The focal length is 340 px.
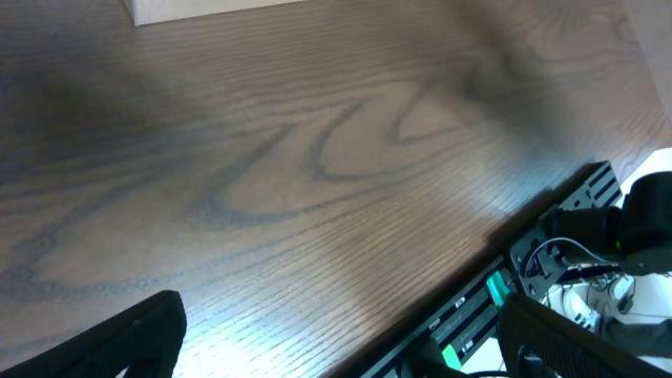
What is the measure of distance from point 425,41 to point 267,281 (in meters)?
0.314

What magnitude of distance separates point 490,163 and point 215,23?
329 millimetres

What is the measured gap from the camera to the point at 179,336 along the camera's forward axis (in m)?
0.093

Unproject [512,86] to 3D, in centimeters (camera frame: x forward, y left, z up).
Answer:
(45.8, -23.5, 13.9)

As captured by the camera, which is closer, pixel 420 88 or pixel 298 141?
pixel 298 141

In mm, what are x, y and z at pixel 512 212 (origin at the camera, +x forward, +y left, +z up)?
(413, -212, -28)

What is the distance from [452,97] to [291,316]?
11.67 inches

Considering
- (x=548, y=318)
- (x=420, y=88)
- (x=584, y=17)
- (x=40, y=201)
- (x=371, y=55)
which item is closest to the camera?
(x=548, y=318)

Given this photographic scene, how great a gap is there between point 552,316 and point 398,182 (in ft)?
0.862

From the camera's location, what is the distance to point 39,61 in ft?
0.706

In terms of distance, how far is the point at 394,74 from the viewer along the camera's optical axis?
1.174 ft

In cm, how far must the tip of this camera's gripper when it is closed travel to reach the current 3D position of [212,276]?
17.4

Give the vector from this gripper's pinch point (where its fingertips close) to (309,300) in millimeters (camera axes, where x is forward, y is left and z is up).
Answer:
(178, 23, -56)

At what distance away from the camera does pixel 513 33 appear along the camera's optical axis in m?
0.481

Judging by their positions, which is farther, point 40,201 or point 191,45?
point 191,45

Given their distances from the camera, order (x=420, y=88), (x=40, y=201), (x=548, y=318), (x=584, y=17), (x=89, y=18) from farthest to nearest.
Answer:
1. (x=584, y=17)
2. (x=420, y=88)
3. (x=89, y=18)
4. (x=40, y=201)
5. (x=548, y=318)

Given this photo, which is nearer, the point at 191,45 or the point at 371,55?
the point at 191,45

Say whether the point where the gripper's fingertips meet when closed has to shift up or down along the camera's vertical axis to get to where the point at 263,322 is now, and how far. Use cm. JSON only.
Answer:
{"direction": "down", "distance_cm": 6.6}

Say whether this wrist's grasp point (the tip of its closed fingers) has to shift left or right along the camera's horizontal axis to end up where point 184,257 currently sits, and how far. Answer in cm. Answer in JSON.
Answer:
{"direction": "left", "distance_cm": 10.6}

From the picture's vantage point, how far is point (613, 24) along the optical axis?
25.65 inches

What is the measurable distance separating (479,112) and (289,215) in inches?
10.87

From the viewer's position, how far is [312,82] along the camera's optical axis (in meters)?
0.309

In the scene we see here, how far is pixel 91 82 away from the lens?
22.7 centimetres

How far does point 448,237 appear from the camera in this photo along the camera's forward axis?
1.168 ft

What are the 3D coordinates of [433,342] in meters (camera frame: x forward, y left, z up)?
(0.291, -0.081, -0.132)

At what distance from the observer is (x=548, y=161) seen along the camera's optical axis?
0.468 metres

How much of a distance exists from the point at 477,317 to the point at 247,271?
0.225m
